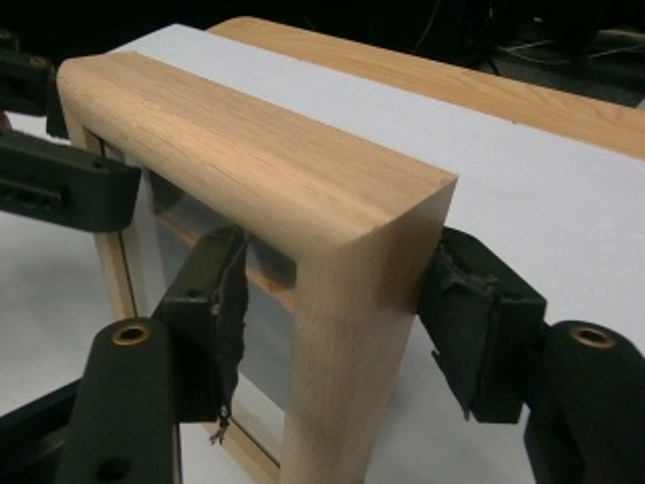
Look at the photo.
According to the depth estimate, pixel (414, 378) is 183 mm from the camera.
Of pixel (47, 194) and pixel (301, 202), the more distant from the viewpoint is pixel (47, 194).
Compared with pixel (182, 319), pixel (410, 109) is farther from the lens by 265 mm.
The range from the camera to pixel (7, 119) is 158 mm.
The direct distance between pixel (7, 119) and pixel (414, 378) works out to 190 mm.
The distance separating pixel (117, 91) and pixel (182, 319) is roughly 63 mm.
